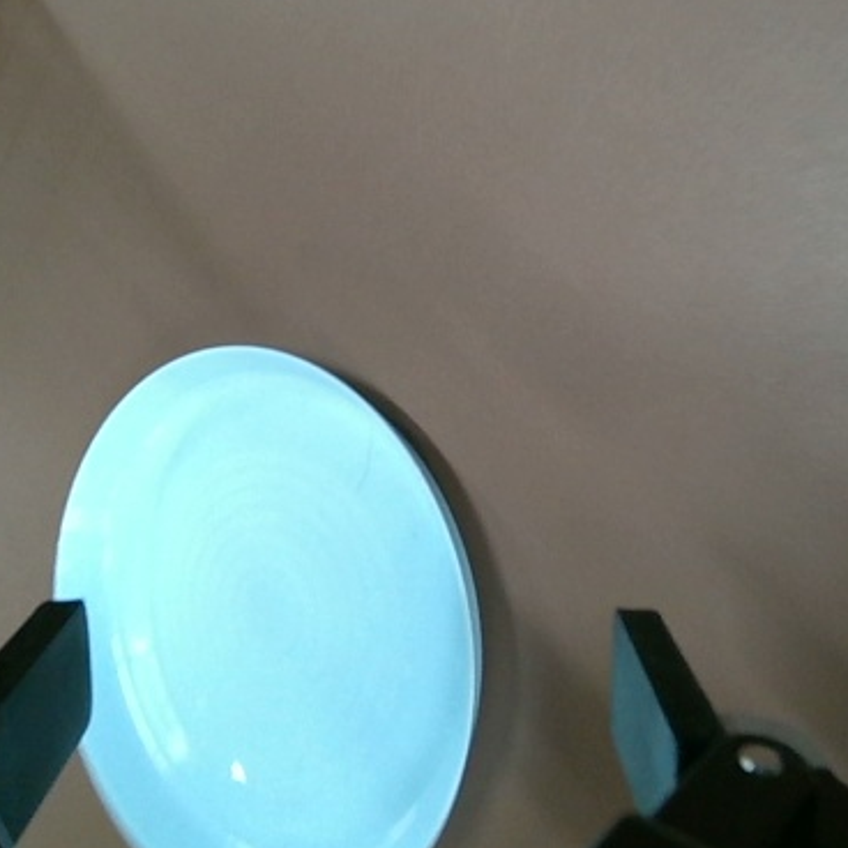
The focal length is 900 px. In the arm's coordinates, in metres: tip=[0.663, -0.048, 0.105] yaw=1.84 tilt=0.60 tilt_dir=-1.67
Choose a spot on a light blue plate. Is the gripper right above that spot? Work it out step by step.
Light blue plate: at (261, 554)
Where the gripper would land: (575, 544)
Offset right in the image ≈ -0.116 m
Offset up in the image ≈ -0.013 m
Image right, in the arm's axes = (cos(yaw), sin(yaw)) = (cos(1.84), sin(1.84)) = (-0.266, 0.964)
Image up, in the arm's axes = (-sin(yaw), cos(yaw)) = (-0.964, -0.266)
Move = offset right × image right + offset up × image up = -0.116 × (-0.266, 0.964) + (-0.013) × (-0.964, -0.266) = (0.043, -0.108) m
Goal = tip + move = (0.663, -0.048) + (0.043, -0.108) = (0.706, -0.156) m
Distance to move = √(0.043² + (-0.108)²) = 0.116 m
Lined up (within 0.02 m)? 0.116 ≥ 0.02, so no
